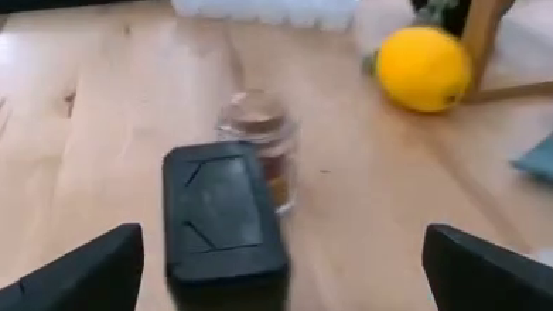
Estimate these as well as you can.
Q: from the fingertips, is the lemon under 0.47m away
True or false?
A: true
